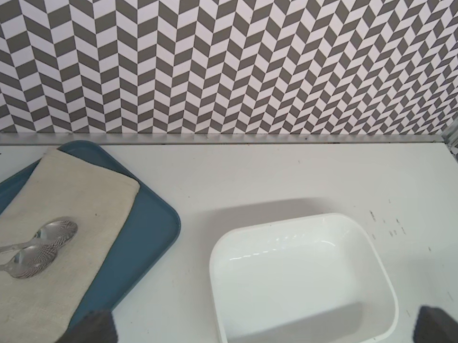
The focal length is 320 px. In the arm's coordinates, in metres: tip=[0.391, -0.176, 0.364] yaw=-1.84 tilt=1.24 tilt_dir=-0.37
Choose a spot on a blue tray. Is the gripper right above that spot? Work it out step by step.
Blue tray: at (148, 240)
Spot straight below the gripper: below the picture
Error right in the picture ≈ -0.030 m
Error up in the picture ≈ 0.171 m
Picture right, in the arm's axes = (cos(yaw), sin(yaw)) = (cos(-1.84), sin(-1.84)) = (-0.266, -0.964)
Picture up, in the arm's axes = (-sin(yaw), cos(yaw)) = (0.964, -0.266)
Move = error right × picture right + error up × picture up = -0.030 × (-0.266, -0.964) + 0.171 × (0.964, -0.266) = (0.173, -0.017) m
Target = tip + move = (0.391, -0.176) + (0.173, -0.017) = (0.564, -0.193) m
Distance to move = √(0.173² + (-0.017)²) = 0.174 m
Lined up (within 0.02 m)? 0.174 ≥ 0.02, so no
